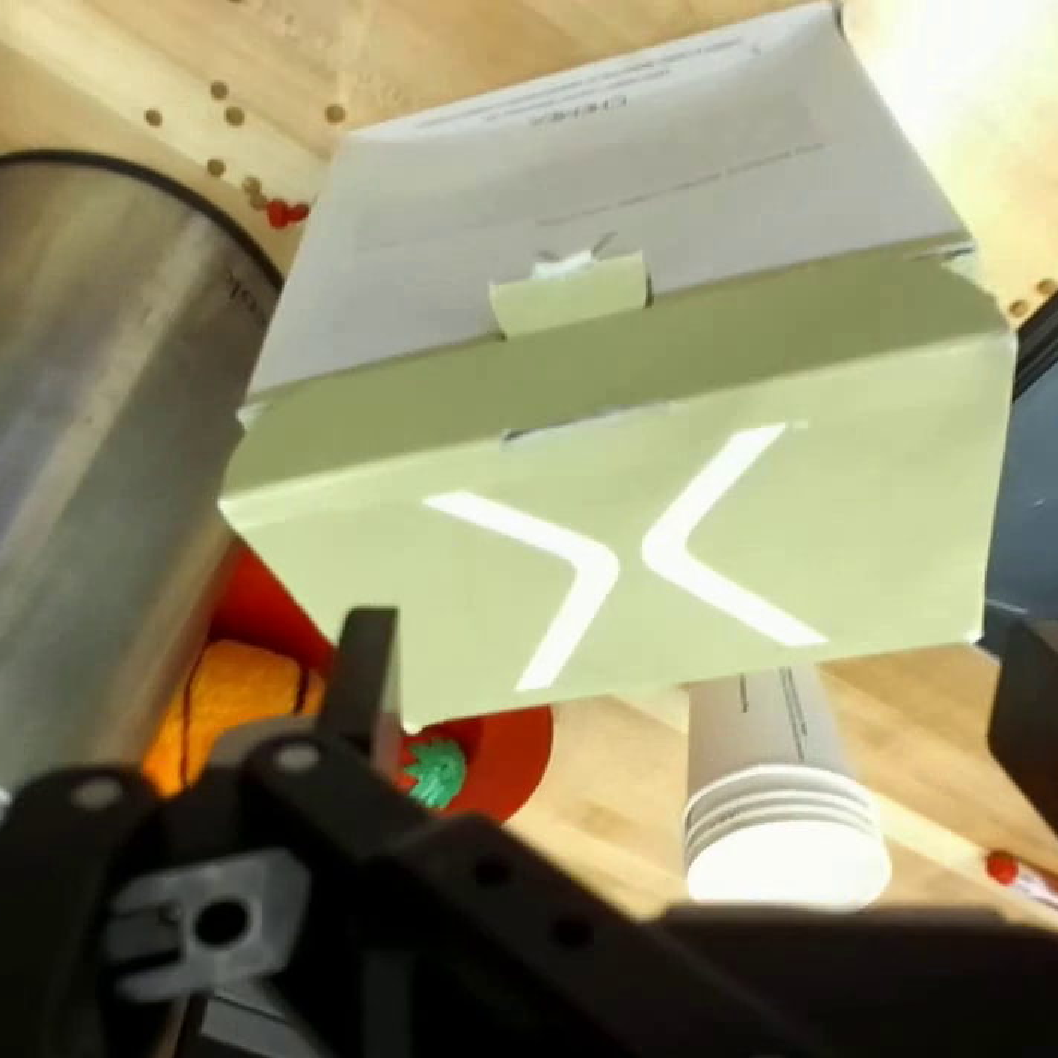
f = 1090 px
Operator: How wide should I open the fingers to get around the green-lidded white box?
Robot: 0.156 m
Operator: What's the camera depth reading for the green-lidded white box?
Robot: 0.236 m
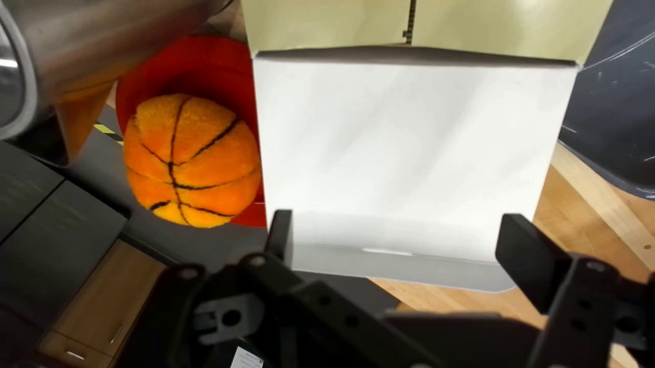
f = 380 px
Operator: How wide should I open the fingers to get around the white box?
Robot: 0.154 m
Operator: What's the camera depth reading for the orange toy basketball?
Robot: 0.340 m
